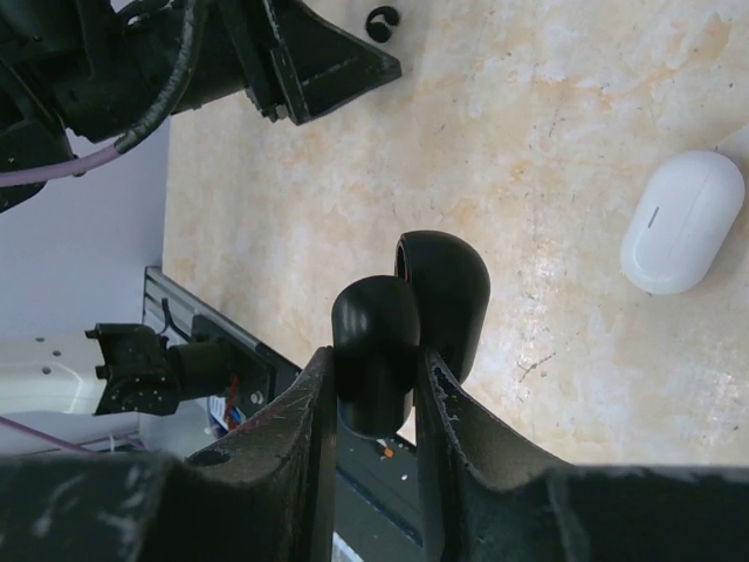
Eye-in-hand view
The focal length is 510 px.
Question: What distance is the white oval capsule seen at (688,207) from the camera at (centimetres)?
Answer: Approx. 21.9 centimetres

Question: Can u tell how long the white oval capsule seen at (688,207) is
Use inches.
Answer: Approx. 2.6 inches

